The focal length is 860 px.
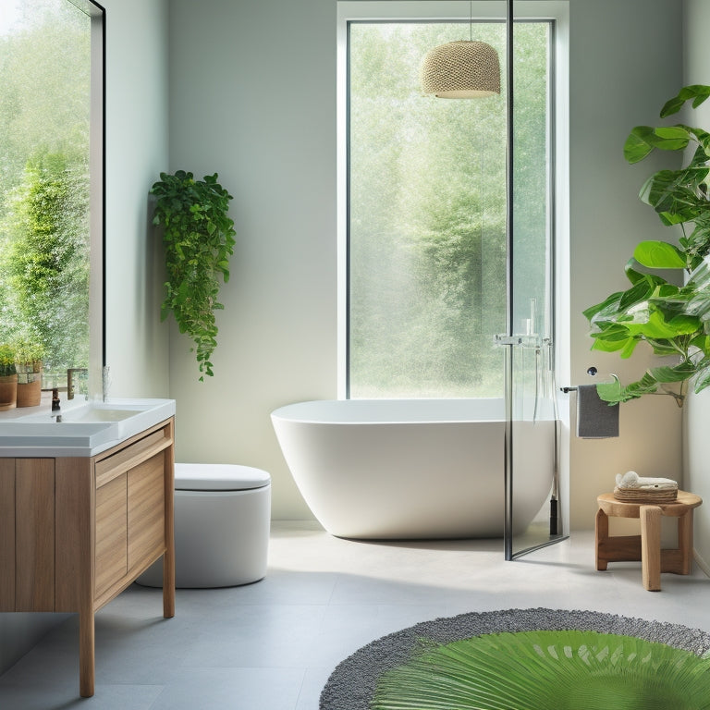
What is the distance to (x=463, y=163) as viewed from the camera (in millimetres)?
5199

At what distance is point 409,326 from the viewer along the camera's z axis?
521 cm

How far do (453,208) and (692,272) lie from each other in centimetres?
158

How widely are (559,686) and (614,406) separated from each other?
7.49ft

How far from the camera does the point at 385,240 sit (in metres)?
5.22

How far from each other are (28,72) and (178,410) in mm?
2226

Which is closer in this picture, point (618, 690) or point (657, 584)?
point (618, 690)

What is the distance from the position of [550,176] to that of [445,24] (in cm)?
127

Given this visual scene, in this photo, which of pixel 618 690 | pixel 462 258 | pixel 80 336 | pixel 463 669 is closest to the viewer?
pixel 618 690

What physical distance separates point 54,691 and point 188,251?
2.35 meters

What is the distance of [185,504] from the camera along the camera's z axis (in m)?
3.59

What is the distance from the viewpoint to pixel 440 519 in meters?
4.32

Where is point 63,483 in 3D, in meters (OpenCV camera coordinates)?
(-0.83, 0.36, 2.43)

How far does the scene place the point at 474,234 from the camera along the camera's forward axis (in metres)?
5.20

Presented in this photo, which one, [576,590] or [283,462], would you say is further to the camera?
[283,462]

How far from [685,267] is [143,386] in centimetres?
270

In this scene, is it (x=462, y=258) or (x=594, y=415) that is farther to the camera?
(x=462, y=258)

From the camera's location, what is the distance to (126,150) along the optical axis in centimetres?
404

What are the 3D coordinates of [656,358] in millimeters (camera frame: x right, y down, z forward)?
(1608, 17, 4574)

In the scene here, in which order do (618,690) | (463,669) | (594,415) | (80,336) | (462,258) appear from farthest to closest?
1. (462,258)
2. (594,415)
3. (80,336)
4. (463,669)
5. (618,690)

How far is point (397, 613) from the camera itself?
11.0 feet

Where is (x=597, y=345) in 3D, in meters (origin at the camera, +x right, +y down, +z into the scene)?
(1.17, -0.05, 4.15)

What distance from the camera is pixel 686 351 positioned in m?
3.93
